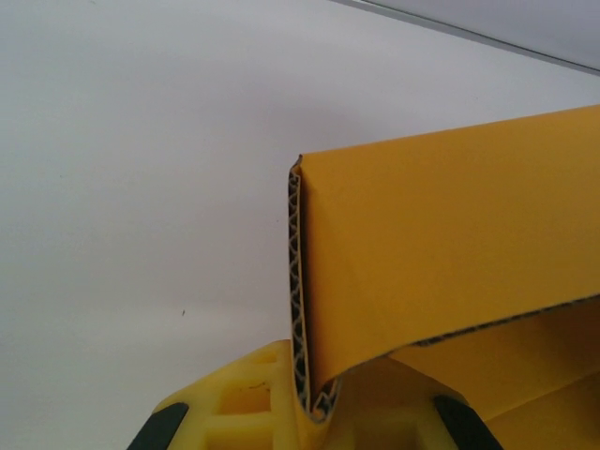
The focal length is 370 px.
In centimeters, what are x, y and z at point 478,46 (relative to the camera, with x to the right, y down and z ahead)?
(23.3, -22.9, 46.6)

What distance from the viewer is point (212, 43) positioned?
32.7 centimetres

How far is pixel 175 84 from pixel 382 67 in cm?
21.6

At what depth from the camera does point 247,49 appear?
1.109 ft

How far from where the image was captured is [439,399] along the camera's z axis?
0.06 meters

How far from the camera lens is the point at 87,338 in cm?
20.7

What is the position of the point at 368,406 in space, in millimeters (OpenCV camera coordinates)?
(12, 31, 62)

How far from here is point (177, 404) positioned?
0.208 ft

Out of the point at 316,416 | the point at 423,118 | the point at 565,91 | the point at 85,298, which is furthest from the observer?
the point at 565,91

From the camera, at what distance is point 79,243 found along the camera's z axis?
0.23 m

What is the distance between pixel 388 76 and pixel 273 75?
13.0cm

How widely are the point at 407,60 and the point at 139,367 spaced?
0.39 metres

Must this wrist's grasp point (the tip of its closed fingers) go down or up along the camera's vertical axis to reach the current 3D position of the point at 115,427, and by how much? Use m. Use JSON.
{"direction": "down", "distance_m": 0.074}

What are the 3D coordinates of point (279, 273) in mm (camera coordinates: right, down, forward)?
(-12, 34, 259)

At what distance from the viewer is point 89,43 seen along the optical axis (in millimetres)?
287

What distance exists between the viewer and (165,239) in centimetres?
24.4

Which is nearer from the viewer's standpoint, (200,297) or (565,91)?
(200,297)

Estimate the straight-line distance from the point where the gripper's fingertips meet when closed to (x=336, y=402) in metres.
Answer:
0.03

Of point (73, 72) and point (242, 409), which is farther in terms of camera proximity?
point (73, 72)

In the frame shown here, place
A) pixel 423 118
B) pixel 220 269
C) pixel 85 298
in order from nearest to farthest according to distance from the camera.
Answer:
pixel 85 298, pixel 220 269, pixel 423 118

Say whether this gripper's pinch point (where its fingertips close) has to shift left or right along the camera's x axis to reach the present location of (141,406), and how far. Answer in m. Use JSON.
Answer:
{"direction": "left", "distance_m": 0.088}

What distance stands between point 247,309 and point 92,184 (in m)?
0.13

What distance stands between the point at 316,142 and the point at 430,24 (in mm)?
270

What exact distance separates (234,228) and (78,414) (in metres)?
0.14

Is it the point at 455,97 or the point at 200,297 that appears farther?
the point at 455,97

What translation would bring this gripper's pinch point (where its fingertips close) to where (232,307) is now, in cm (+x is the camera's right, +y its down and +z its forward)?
(-4.4, 1.9, 14.6)

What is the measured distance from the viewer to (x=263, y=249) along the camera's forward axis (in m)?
0.26
